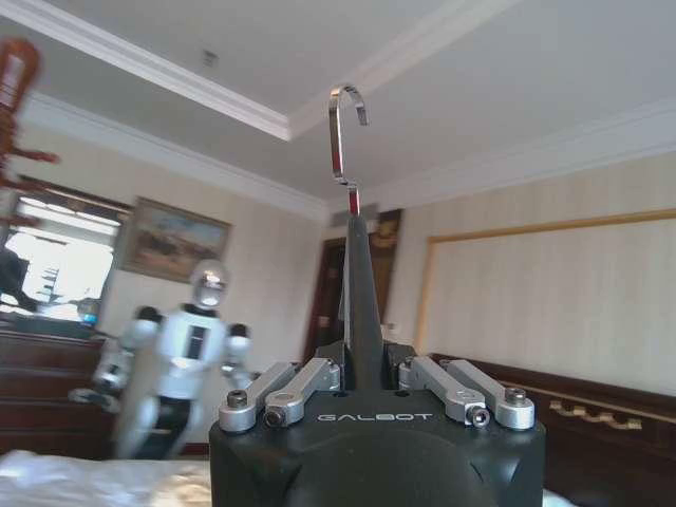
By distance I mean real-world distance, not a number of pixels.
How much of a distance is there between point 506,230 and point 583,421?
110.8 cm

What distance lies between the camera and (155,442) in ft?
6.179

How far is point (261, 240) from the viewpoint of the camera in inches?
155.80

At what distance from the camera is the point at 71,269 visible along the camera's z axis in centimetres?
305.1

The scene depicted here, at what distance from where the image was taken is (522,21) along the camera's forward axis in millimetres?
1612

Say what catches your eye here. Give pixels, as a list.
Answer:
- black clothes hanger (360, 296)

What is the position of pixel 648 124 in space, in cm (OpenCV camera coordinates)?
(147.7, -65.1, 198.5)

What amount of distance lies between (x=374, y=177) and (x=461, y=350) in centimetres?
161.6

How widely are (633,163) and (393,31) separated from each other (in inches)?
52.05

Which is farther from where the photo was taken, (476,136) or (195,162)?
(195,162)

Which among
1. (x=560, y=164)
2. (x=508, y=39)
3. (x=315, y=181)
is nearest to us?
(x=508, y=39)

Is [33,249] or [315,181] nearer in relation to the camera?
[33,249]

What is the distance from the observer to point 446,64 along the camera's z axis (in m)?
1.942

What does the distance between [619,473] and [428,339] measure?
1.280 metres

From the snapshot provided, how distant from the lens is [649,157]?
1955 mm

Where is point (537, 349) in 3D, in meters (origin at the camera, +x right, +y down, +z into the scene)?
(1.029, 0.469, 2.170)

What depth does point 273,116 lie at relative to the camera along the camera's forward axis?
2933 millimetres

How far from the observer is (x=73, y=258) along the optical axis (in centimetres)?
306.3
